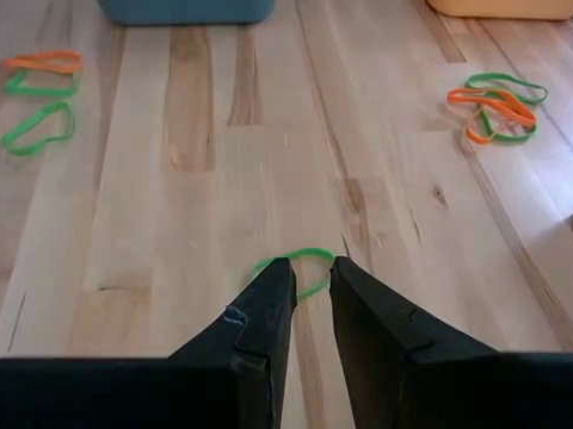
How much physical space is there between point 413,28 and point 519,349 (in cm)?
35.0

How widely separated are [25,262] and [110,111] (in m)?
0.15

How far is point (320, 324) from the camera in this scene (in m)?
0.24

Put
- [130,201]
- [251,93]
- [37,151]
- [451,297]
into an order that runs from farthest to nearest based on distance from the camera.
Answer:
[251,93] > [37,151] > [130,201] > [451,297]

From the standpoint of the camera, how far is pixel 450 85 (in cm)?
38.0

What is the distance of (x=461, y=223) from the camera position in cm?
28.9

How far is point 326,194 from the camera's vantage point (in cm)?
29.7

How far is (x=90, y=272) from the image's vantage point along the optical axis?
0.822 feet

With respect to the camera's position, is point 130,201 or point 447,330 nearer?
point 447,330

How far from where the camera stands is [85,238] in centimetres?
26.4

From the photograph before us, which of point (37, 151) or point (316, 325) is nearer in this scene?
point (316, 325)

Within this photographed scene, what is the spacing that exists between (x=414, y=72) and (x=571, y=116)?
0.15 meters

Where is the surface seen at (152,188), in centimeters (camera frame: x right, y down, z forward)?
(-10.1, -1.9, 29.0)

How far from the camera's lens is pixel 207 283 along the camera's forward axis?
251 mm

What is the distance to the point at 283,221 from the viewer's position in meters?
0.28

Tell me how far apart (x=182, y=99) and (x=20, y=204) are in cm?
15.4

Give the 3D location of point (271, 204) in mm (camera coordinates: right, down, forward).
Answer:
(-11, -8, 289)

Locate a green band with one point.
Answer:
(305, 257)
